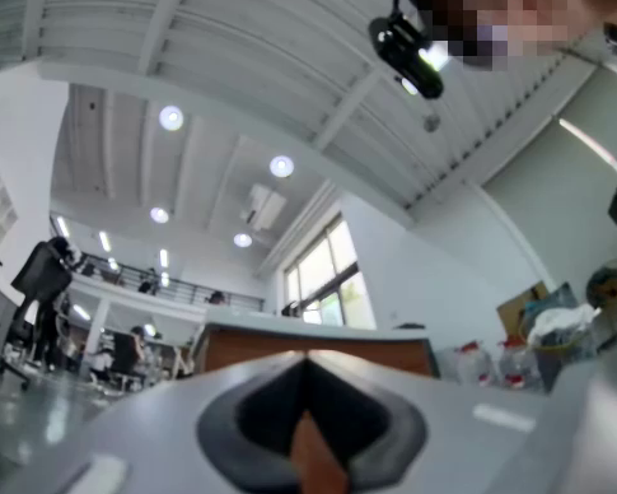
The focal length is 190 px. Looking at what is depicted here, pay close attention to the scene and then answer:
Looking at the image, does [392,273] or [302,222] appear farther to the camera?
[302,222]

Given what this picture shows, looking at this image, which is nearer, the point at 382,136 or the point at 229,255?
the point at 382,136

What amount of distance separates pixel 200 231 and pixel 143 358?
17.249ft

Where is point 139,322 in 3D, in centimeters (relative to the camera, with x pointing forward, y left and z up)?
(454.9, 535.6, -233.6)

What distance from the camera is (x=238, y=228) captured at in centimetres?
661.0

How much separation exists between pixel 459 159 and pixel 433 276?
171.6cm

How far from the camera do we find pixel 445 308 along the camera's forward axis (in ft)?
6.710

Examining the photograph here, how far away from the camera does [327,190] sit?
15.525 ft

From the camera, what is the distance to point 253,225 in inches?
231.33

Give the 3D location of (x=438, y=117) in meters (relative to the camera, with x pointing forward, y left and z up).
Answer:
(1.464, -1.246, 1.257)

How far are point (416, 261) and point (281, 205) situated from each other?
13.113 ft

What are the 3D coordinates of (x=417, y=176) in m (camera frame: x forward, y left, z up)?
(2.417, -1.527, 1.001)

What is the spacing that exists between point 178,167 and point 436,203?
6.470 m

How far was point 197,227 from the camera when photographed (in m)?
6.438

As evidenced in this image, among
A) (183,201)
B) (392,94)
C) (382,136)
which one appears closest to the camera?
(392,94)

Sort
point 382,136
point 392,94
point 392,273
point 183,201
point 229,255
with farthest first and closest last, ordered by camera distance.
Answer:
point 229,255, point 183,201, point 392,273, point 382,136, point 392,94

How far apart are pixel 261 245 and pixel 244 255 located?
2.448 ft

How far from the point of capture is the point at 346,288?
13.365ft

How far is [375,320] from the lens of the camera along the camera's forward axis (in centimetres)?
284.7

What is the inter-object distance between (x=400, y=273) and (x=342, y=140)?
2.045 meters

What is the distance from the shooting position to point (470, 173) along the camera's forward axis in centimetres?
215.4

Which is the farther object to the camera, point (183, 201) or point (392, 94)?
point (183, 201)

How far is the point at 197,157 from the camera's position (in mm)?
4609
